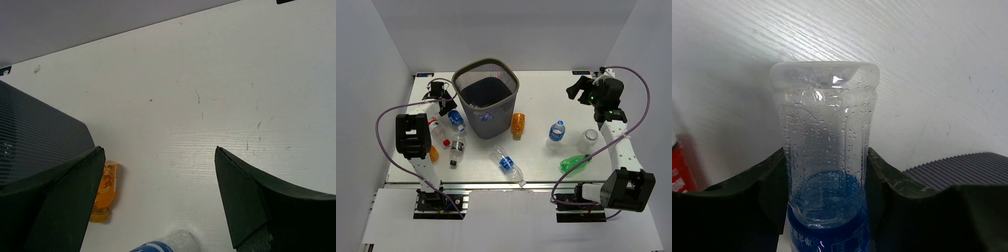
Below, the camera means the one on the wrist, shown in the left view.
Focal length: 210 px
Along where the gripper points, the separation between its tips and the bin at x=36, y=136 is 121 mm.
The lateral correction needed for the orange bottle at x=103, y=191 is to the left.
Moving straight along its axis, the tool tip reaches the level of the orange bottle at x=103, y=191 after 72 mm.
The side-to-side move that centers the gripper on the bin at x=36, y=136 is 213 mm left.
